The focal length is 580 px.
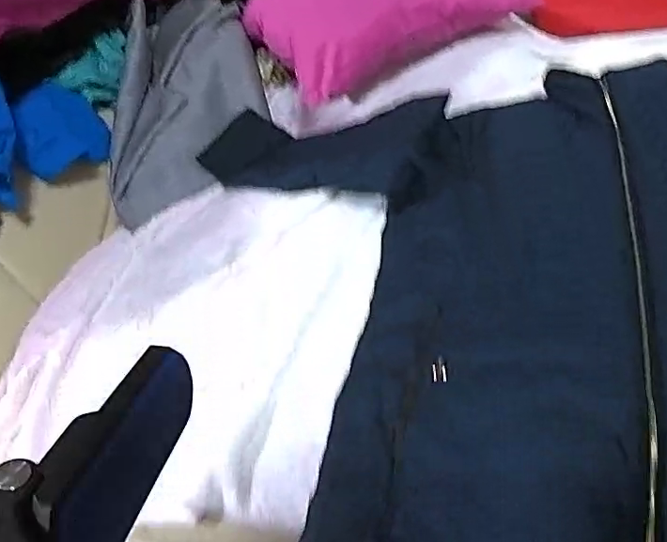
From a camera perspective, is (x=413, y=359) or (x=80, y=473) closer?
(x=80, y=473)

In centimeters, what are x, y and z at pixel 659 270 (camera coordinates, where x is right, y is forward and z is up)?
(26.4, 41.9, -0.6)

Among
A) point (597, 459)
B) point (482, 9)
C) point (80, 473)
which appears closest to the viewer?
point (80, 473)

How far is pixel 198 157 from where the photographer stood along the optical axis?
0.798 m

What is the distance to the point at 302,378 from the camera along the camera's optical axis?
18.69 inches

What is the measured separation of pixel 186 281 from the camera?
2.101ft

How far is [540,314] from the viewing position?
0.425 meters

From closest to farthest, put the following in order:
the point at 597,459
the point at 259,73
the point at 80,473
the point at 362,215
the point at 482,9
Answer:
the point at 80,473
the point at 597,459
the point at 362,215
the point at 482,9
the point at 259,73

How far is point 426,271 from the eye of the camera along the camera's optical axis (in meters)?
0.502

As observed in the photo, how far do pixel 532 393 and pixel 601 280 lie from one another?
0.412 ft

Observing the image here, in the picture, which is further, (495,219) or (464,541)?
(495,219)

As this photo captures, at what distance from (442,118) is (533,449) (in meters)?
0.405

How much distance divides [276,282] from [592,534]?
37.6cm

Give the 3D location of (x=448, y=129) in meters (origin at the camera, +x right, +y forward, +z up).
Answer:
(0.140, 0.684, 0.174)

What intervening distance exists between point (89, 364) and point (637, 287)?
0.536m

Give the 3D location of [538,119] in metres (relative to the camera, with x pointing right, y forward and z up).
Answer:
(0.245, 0.645, 0.180)

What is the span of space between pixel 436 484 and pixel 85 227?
587mm

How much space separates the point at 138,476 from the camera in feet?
0.311

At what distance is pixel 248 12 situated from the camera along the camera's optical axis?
86.7 cm

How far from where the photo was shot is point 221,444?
446mm

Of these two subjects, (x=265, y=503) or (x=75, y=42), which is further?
(x=75, y=42)

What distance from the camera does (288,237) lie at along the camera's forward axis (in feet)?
2.079

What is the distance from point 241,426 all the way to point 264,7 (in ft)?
2.140
